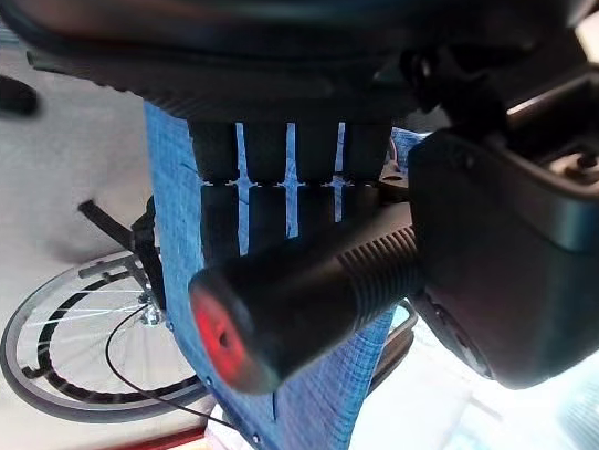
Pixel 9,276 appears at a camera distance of 704 millimeters.
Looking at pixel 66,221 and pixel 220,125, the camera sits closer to pixel 220,125.
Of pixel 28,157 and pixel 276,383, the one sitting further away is pixel 28,157.
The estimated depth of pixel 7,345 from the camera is 612 millimeters.
